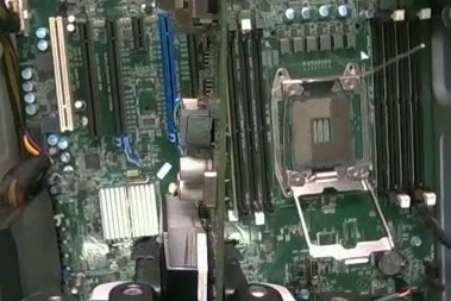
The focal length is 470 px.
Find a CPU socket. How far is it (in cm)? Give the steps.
Location: (319, 113)
Edges: (312, 78), (343, 261)
Size in pixels = sqrt((343 - 312)**2 + (261 - 78)**2) = 186 px
Physical size ~ 13.7 cm
Distance from the camera = focal length * physical size / size in pixels = 470 * 13.7 / 186 = 34.6 cm
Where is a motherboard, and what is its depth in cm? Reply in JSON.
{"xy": [321, 12], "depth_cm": 35.5}
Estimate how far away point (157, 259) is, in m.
0.132
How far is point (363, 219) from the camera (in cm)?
37.8
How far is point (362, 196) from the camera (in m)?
0.376
